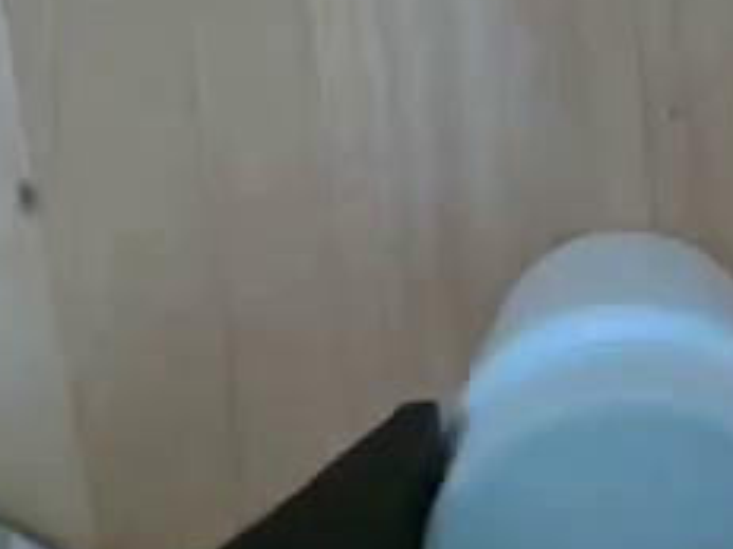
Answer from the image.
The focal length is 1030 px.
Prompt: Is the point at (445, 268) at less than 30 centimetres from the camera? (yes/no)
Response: yes

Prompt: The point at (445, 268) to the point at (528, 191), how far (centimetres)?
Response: approx. 1.7 centimetres

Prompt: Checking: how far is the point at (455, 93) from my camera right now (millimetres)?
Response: approx. 149 millimetres

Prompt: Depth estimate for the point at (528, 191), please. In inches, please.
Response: approx. 5.9 inches

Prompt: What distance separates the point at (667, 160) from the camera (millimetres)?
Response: approx. 144 millimetres

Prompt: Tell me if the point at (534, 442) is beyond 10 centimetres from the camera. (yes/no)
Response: no

